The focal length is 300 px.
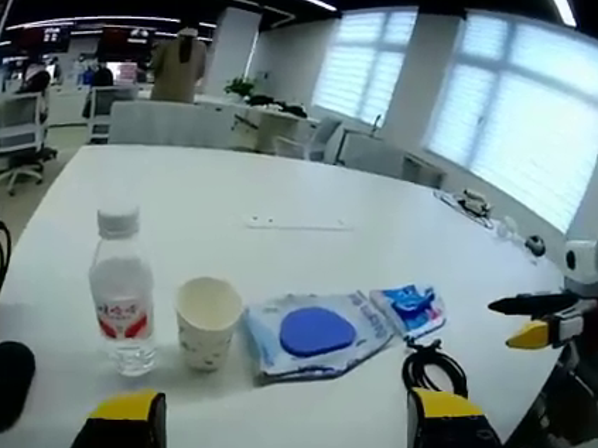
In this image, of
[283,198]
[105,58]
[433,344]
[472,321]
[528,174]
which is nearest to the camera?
[433,344]

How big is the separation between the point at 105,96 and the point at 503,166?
350.5cm

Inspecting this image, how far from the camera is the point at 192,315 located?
0.237m

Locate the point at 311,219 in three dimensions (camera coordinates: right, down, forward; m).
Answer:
(0.030, -0.010, 0.710)

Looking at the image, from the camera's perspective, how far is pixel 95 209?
1.602 feet

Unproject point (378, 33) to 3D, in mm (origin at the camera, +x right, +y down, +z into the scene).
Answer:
(1117, -2730, 3501)

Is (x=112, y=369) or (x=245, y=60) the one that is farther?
(x=245, y=60)

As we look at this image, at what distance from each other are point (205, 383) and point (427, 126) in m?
3.301

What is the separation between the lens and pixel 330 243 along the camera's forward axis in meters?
0.623

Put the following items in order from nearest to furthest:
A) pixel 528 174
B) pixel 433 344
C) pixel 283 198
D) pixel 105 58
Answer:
pixel 433 344
pixel 283 198
pixel 528 174
pixel 105 58

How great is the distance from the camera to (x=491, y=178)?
235.0 centimetres

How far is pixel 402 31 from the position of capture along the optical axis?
315.0 cm

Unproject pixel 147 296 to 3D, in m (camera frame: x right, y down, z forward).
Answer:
(-0.119, 0.054, 0.209)

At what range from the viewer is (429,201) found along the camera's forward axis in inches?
54.19

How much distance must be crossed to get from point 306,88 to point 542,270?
4626mm

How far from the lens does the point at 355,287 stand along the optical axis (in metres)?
0.498

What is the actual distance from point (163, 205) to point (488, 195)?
271.3 centimetres

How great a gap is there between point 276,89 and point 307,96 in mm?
1087

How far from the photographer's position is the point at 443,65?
2705 millimetres

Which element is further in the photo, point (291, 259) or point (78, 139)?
point (78, 139)

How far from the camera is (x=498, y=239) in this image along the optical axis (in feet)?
4.143

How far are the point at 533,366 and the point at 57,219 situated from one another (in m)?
0.976
